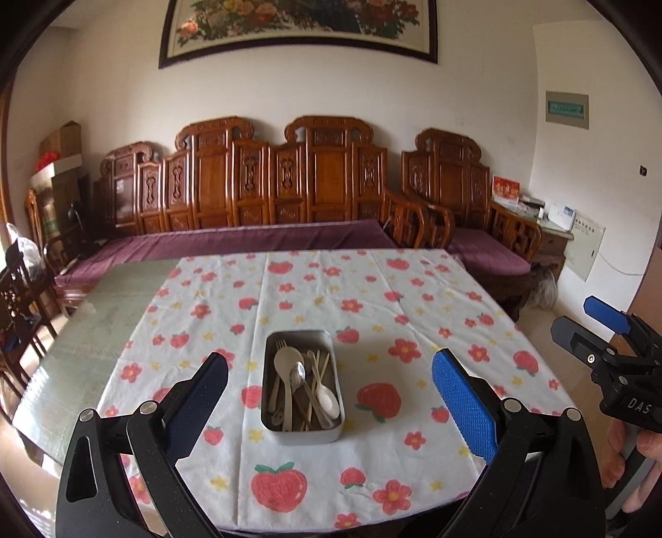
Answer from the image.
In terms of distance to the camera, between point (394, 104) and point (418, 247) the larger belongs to point (394, 104).
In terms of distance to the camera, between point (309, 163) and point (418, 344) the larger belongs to point (309, 163).
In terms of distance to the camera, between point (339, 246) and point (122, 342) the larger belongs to point (339, 246).
